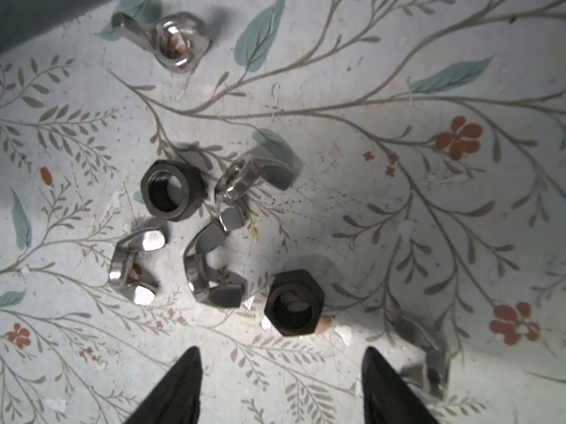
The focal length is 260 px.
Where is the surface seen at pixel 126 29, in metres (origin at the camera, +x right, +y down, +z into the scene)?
(-0.061, -0.066, 0.102)

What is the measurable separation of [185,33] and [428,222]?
0.13 m

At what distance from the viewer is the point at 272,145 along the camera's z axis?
11.6cm

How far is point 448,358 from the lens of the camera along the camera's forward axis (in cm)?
11.1

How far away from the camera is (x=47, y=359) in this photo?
0.15 m

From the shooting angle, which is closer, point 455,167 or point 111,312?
point 455,167

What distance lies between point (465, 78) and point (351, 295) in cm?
9.4

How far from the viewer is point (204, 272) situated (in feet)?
0.38

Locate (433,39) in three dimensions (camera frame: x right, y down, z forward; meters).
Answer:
(0.058, -0.062, 0.101)

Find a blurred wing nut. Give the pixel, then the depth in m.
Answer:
(434, 362), 0.108 m

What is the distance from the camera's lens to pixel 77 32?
0.12m

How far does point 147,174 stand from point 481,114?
13.8 cm

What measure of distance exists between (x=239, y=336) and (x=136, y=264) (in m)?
0.06

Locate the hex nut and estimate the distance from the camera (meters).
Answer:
(294, 303), 0.122 meters

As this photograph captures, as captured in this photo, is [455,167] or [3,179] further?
[3,179]

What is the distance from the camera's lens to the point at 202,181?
122 mm

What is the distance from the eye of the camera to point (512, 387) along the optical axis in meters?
0.11

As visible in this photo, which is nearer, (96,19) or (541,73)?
(541,73)

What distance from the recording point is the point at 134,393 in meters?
0.15
